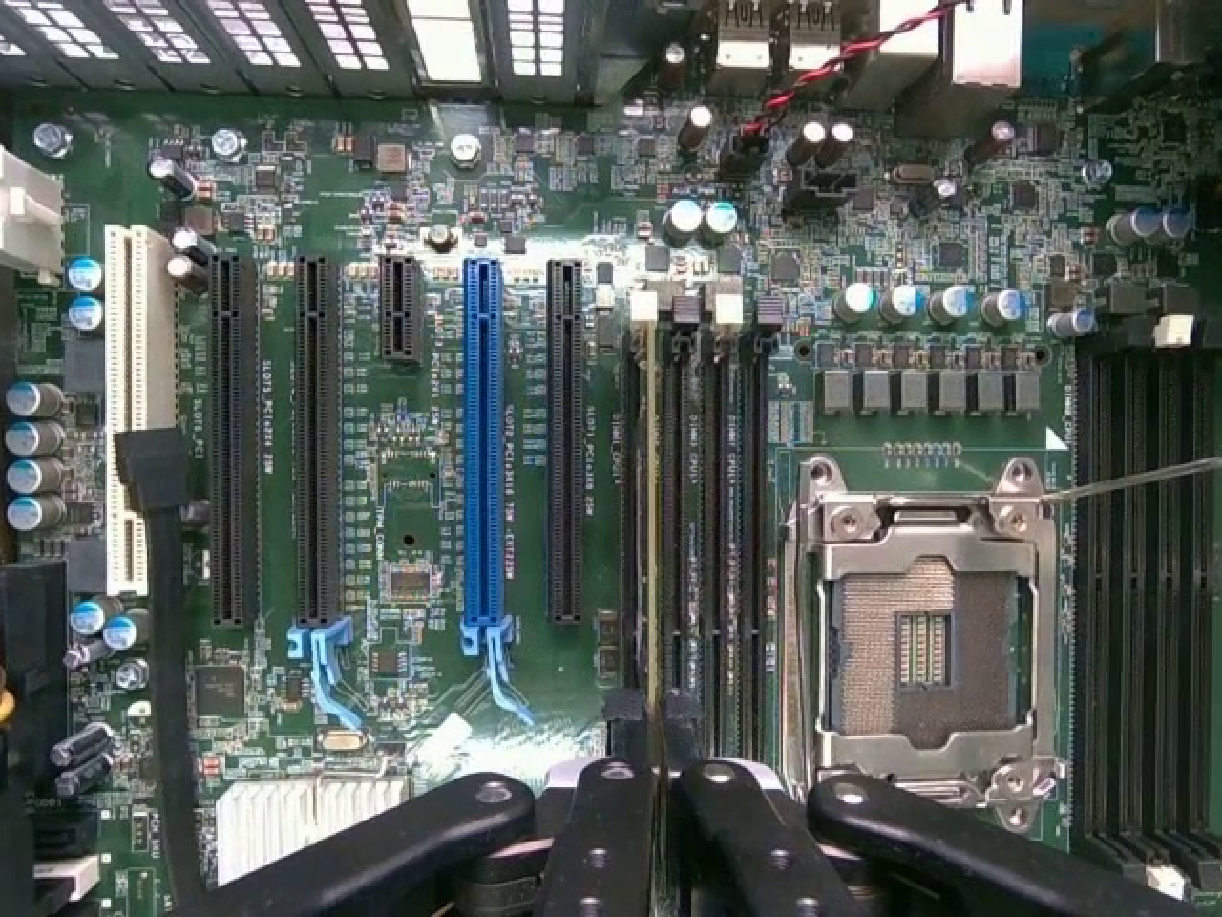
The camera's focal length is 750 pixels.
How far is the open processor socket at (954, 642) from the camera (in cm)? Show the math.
Real size: about 7.6 cm
Opposite edges: (783, 642), (1054, 642)
Size in the image = 1054 - 783 = 271 px
Depth = focal length * real size / size in the image = 750 * 7.6 / 271 = 21.0 cm
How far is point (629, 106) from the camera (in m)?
0.195
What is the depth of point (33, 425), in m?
0.178
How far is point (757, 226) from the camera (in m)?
0.198
